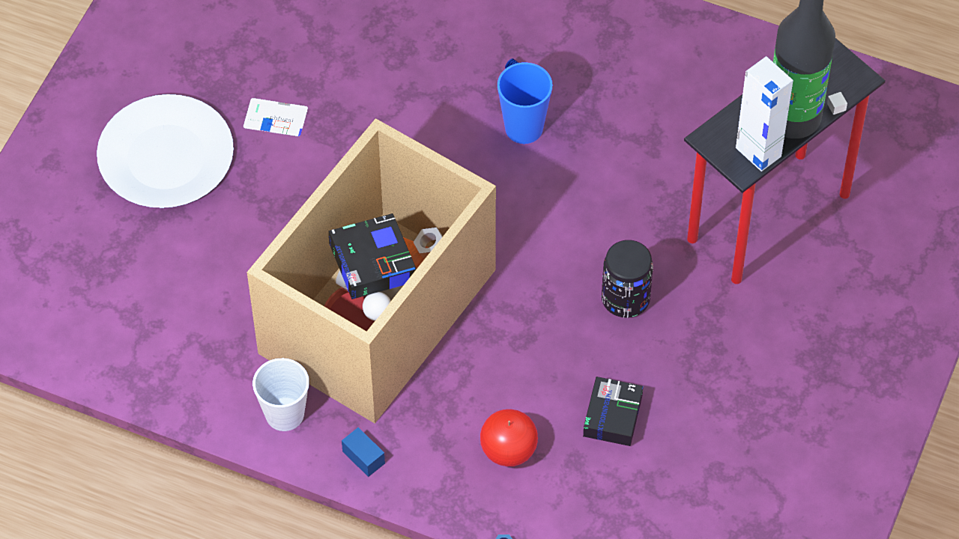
### How far is it from the surface at (10, 128) over to the ball at (375, 305)? Reply in plain English.
The straight-line distance between the surface at (10, 128) and the ball at (375, 305) is 1.29 m.

### Does the ball at (375, 305) fall at a range of less than 2 m from the camera?
no

### Compute the depth of the box at (613, 411) in camera coordinates. Reply in plain English.
From where the picture was taken, the box at (613, 411) is about 3.98 m away.

### Tell me the distance from the viewpoint to the nut at (426, 238). Reply in plain English.
The nut at (426, 238) is at a depth of 4.05 m.

### Q: distance between the nut at (426, 238) and the box at (613, 411)? Reply in plain English.
Straight-line distance, the nut at (426, 238) to the box at (613, 411): 0.36 m.

### Of the block at (362, 452) and the surface at (10, 128), is the latter farther from the camera?
yes

